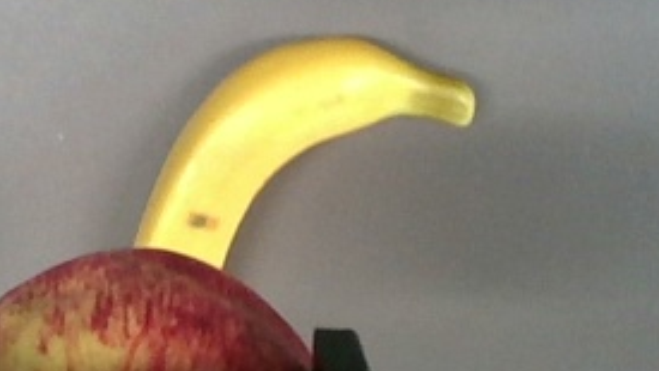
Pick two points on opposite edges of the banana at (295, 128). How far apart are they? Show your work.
Actual size ~ 11.5 cm
Endpoints: (141, 217), (409, 63)
Size in pixels = sqrt((409 - 141)**2 + (217 - 63)**2) = 309 px
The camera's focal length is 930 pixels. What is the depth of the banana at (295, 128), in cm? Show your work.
Depth = focal length * actual size / size in pixels = 930 * 11.5 / 309 = 34.6 cm
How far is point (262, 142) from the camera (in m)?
0.338
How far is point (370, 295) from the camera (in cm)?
37.8
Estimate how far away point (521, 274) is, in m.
0.372
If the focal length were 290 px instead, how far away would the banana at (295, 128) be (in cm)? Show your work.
Depth = focal length * actual size / size in pixels = 290 * 11.5 / 309 = 10.8 cm
